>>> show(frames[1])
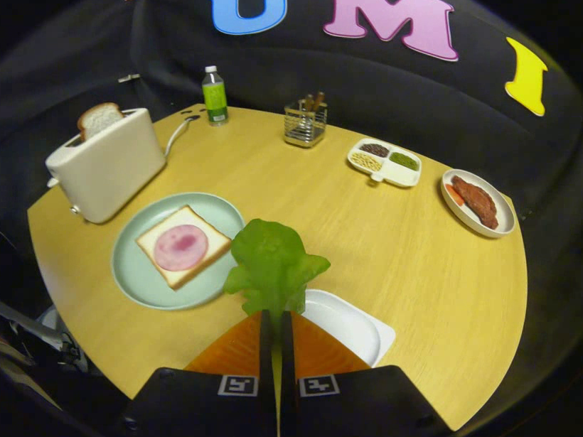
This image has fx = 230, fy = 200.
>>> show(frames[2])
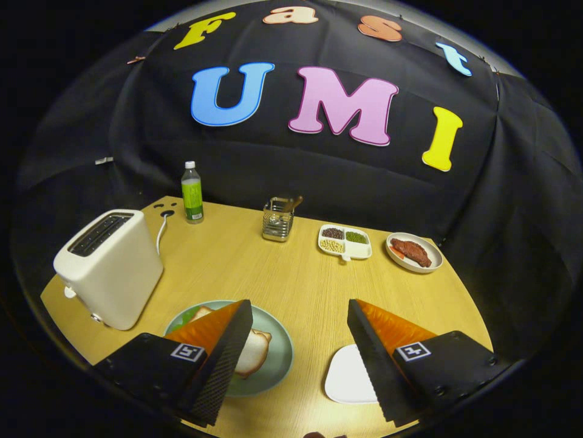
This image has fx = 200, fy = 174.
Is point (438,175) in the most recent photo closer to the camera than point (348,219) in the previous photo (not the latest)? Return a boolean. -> False
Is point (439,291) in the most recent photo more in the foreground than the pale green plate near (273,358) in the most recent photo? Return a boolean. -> False
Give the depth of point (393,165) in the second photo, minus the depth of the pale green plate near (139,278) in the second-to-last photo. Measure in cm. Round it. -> 35 centimetres
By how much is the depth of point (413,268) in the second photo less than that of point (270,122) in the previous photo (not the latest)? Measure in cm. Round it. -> 16 centimetres
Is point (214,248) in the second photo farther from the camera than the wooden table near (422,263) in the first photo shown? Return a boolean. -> True
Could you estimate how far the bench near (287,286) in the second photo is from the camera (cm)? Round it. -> 41 centimetres
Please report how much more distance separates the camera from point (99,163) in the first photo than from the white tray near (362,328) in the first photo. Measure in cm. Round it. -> 4 centimetres
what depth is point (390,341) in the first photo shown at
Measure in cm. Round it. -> 23 centimetres
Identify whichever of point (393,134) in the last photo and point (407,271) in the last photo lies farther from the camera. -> Point (393,134) in the last photo
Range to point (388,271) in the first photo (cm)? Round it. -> 30 centimetres
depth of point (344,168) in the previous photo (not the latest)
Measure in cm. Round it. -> 47 centimetres
